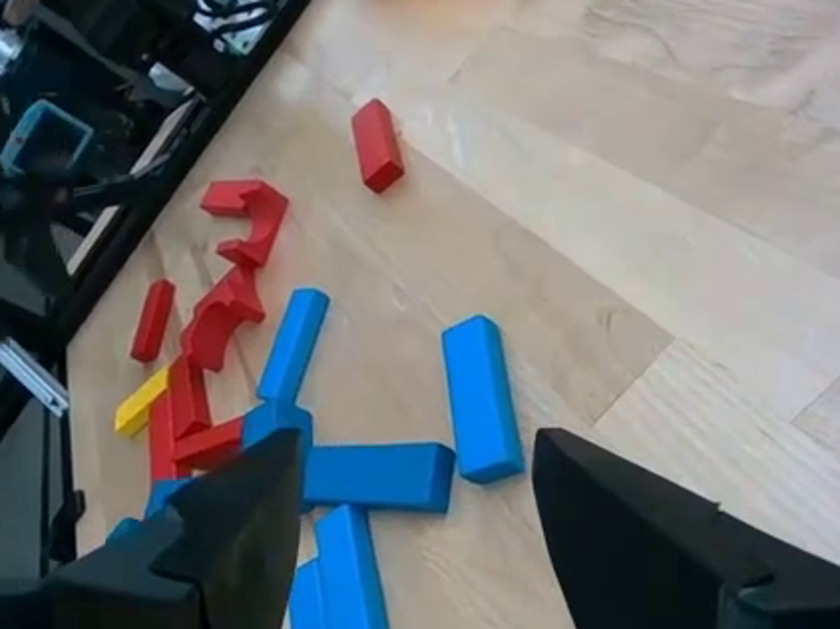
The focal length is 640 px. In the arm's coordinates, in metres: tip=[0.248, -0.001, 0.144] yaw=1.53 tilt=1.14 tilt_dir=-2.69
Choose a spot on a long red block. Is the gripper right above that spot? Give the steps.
Long red block: pixel (208, 448)
Spot straight below the gripper: (750, 582)
Offset right in the picture ≈ -0.279 m
Offset up in the picture ≈ 0.119 m
Picture right, in the arm's axes = (cos(yaw), sin(yaw)) = (cos(1.53), sin(1.53)) = (0.041, 0.999)
Picture up, in the arm's axes = (-sin(yaw), cos(yaw)) = (-0.999, 0.041)
Move = offset right × picture right + offset up × picture up = -0.279 × (0.041, 0.999) + 0.119 × (-0.999, 0.041) = (-0.130, -0.274) m
New position = tip + move = (0.248, -0.001) + (-0.130, -0.274) = (0.118, -0.275) m
Length of the move = √((-0.130)² + (-0.274)²) = 0.303 m
Lined up (within 0.02 m)? 0.303 ≥ 0.02, so no
